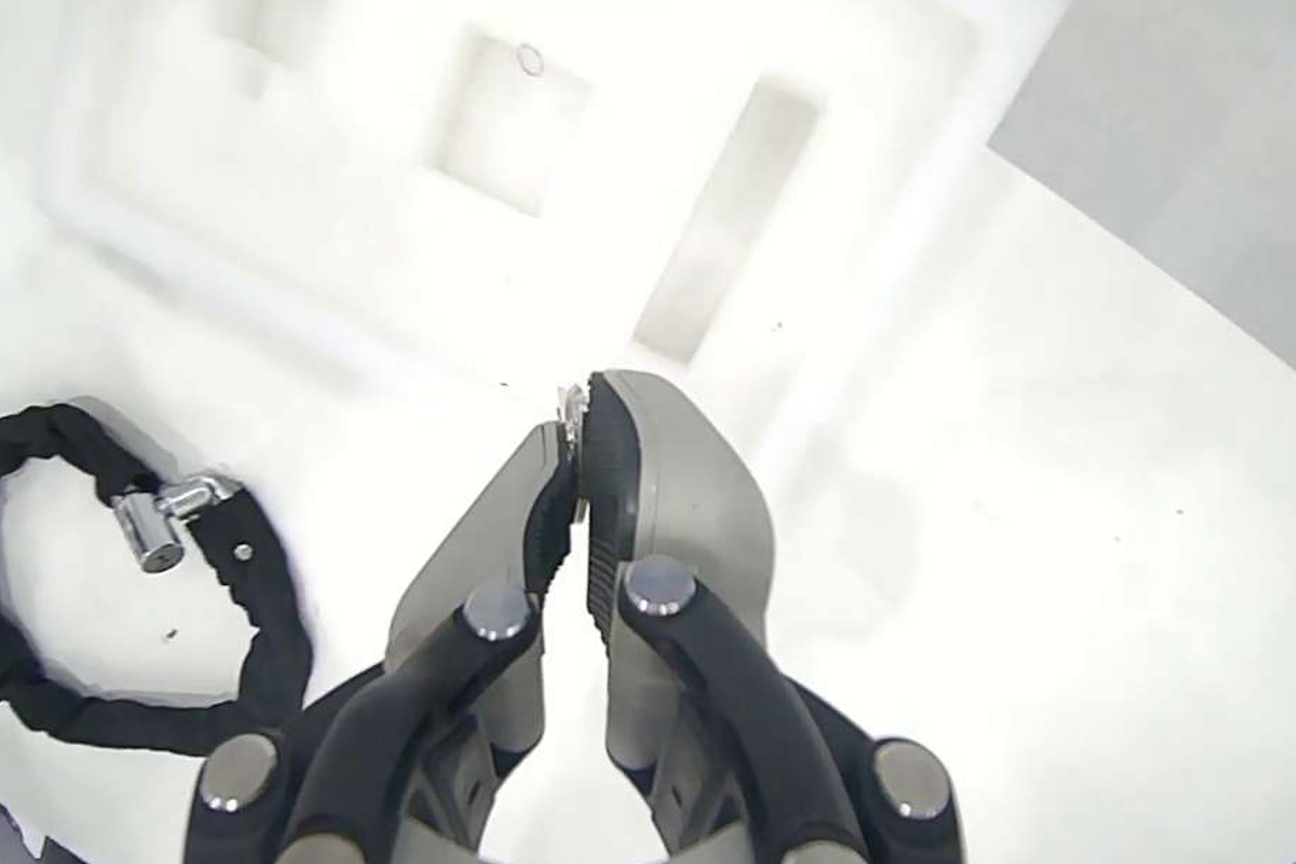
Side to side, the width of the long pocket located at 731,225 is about 1.0 in.
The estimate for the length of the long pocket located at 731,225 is 3.8 in.
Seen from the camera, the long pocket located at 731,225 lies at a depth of 9.0 in.
